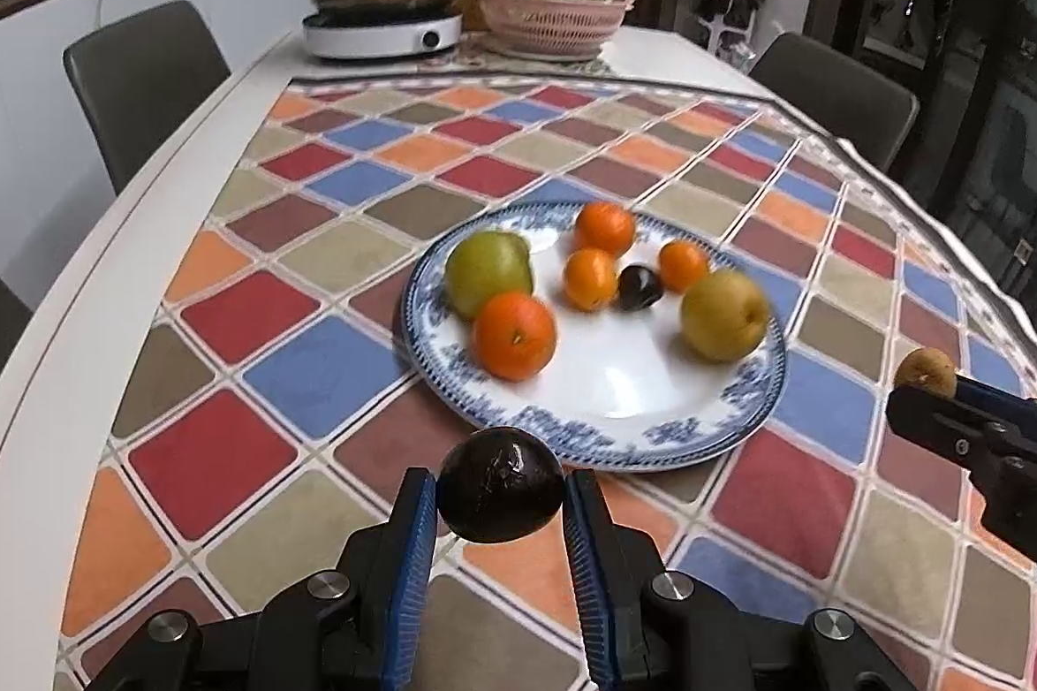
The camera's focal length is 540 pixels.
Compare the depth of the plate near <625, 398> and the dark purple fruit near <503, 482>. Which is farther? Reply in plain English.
Of the plate near <625, 398> and the dark purple fruit near <503, 482>, the camera is farther from the plate.
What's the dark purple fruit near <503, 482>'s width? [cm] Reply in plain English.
The true width of the dark purple fruit near <503, 482> is 2.8 cm.
